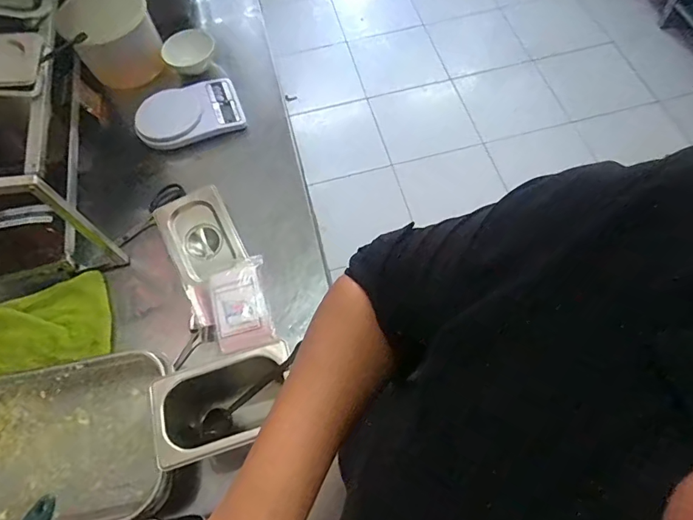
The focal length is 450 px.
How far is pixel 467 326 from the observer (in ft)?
1.067

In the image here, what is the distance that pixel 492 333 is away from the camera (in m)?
0.318

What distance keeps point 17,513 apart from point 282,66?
1838 millimetres

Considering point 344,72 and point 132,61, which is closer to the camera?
point 132,61

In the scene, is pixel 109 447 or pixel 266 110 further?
pixel 266 110

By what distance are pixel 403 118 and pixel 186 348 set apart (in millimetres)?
1597

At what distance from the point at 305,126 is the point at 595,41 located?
1.383 m

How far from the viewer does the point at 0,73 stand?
0.631 metres

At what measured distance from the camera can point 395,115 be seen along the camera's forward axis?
198.8 centimetres

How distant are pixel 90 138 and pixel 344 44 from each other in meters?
1.512

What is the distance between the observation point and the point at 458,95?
79.53 inches

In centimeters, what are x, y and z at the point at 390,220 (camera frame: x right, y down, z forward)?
(17.8, -15.7, 178.5)

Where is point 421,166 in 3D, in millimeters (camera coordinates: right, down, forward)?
(298, -370, 1774)

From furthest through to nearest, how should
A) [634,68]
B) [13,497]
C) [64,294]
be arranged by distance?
[634,68] > [64,294] > [13,497]

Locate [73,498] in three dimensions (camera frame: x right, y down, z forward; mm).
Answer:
(-357, 312, 600)

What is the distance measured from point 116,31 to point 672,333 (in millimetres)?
1010

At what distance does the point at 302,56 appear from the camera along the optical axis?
81.07 inches

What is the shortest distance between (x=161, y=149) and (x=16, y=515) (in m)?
0.613

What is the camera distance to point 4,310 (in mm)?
687

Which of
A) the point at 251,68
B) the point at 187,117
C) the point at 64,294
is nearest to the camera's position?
the point at 64,294

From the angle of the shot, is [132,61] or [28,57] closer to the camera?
[28,57]

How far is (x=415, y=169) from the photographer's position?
1.776 metres

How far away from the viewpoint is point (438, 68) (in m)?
2.088
